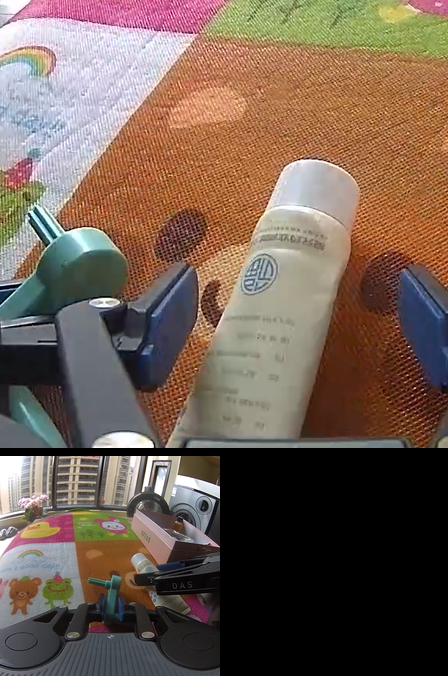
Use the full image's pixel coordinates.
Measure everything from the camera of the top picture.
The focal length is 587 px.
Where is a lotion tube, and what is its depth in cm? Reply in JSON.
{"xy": [279, 298], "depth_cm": 13.3}
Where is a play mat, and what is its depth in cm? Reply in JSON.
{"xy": [256, 93], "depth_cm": 26.1}
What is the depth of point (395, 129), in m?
0.231
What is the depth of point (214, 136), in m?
0.245
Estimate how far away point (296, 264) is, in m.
0.139
